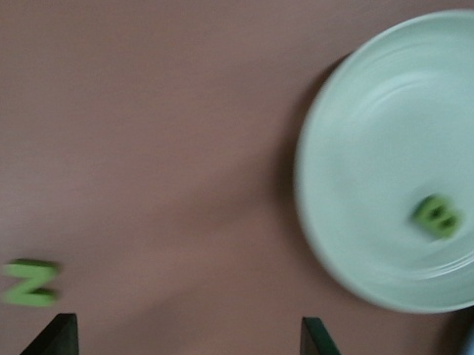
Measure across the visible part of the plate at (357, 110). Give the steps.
Real size ~ 19.2 cm
Opposite edges: (408, 21), (408, 312)
Apparent size = 312 - 21 = 291 px
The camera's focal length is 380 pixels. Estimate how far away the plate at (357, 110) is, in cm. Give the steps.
Depth = focal length * real size / apparent size = 380 * 19.2 / 291 = 25.1 cm
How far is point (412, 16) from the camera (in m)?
0.258
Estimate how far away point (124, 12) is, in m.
0.246
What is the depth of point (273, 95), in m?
0.260
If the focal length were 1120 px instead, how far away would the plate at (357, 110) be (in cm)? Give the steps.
Depth = focal length * real size / apparent size = 1120 * 19.2 / 291 = 73.9 cm
